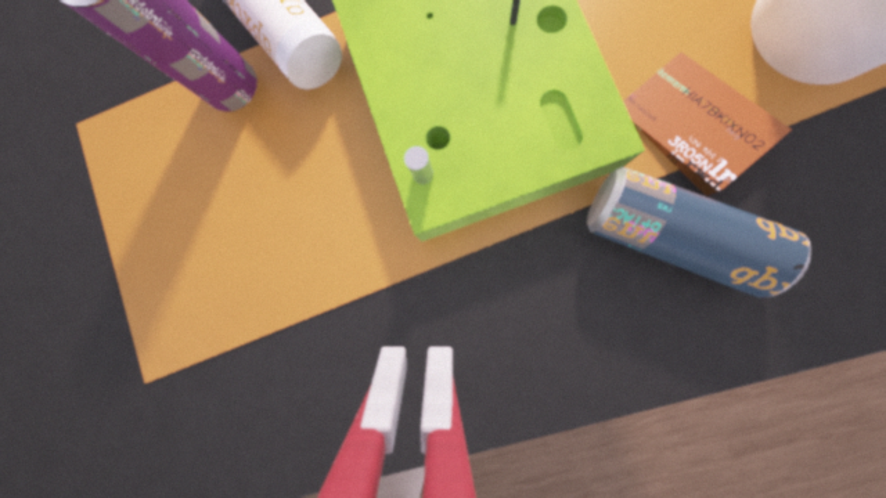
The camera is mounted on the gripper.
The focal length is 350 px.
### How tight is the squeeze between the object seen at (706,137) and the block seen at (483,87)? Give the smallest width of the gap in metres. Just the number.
0.016

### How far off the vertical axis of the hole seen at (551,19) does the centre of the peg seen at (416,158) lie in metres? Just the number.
0.159

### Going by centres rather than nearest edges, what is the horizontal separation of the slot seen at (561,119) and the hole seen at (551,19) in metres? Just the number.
0.083

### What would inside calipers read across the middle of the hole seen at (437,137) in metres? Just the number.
0.020

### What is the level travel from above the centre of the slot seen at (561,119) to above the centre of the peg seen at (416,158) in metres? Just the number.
0.112

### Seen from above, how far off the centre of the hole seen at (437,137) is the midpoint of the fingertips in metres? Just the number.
0.135

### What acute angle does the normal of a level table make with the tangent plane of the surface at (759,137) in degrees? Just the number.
81

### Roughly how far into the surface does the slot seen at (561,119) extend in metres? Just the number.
0.005

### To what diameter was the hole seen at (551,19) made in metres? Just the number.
0.024

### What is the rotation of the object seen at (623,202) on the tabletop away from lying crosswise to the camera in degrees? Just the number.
23

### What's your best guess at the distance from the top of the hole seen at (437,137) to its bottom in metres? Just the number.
0.035

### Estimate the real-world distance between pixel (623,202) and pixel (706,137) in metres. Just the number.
0.114

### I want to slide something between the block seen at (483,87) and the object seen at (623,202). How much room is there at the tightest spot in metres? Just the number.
0.004

